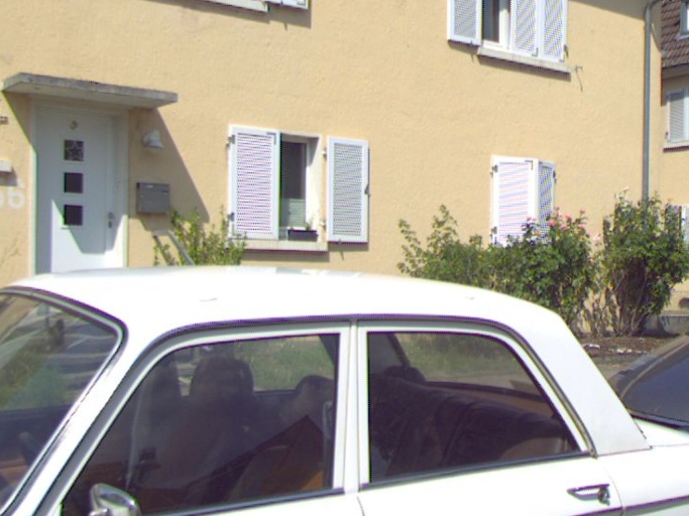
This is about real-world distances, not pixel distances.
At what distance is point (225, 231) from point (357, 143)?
2.41 meters

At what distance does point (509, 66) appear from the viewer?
49.4 ft

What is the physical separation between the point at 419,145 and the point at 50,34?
204 inches

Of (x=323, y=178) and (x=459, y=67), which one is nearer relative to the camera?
(x=323, y=178)

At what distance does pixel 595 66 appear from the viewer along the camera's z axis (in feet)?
53.1

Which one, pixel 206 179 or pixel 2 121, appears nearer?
pixel 2 121

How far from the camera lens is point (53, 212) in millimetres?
11321

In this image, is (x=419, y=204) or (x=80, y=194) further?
(x=419, y=204)

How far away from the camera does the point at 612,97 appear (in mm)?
16436

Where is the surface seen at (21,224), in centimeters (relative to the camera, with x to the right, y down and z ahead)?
(-340, -34, 1093)

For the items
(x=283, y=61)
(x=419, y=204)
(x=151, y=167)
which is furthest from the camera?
(x=419, y=204)

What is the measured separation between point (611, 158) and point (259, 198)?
677 cm

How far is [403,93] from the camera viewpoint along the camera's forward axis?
45.5 feet

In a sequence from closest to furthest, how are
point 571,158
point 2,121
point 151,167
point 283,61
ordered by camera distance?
point 2,121 → point 151,167 → point 283,61 → point 571,158

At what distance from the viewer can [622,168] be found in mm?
16611

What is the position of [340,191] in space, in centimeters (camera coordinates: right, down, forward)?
(-3, -83, 1320)

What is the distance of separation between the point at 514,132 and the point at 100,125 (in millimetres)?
6408

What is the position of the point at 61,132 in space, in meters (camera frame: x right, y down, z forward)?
(-3.11, -1.33, 11.37)

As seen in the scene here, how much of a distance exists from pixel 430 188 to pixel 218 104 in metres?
3.44

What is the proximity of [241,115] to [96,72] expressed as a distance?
6.06 feet

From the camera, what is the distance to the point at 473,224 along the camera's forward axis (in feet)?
48.1

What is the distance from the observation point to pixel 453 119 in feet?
47.2

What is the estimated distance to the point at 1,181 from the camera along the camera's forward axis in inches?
426
